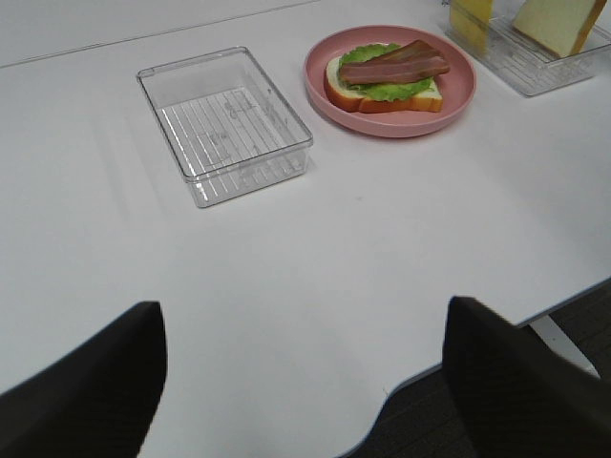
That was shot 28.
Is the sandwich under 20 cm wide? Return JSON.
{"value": true}
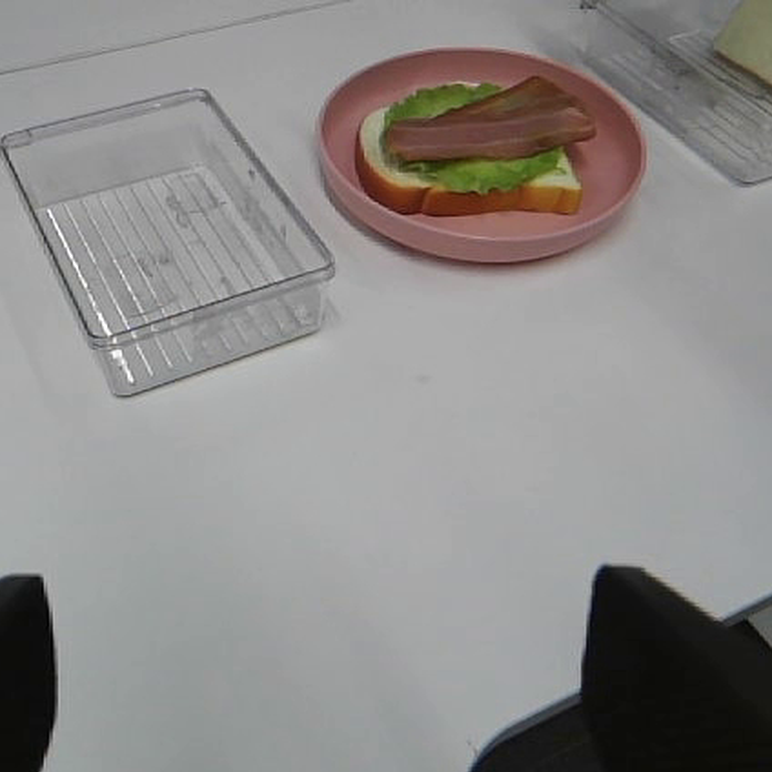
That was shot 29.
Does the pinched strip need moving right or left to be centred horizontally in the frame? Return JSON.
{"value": "left"}
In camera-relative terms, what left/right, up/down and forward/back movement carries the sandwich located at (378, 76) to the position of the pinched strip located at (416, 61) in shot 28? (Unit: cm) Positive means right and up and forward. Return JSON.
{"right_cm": 4.8, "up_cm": 2.2, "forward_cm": 1.3}
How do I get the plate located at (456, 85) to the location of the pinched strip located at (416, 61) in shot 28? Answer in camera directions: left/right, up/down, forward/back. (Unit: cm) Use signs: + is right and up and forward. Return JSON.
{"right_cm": -5.3, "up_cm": 2.5, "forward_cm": -1.6}
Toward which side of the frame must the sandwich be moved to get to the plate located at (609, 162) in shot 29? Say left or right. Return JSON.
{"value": "right"}
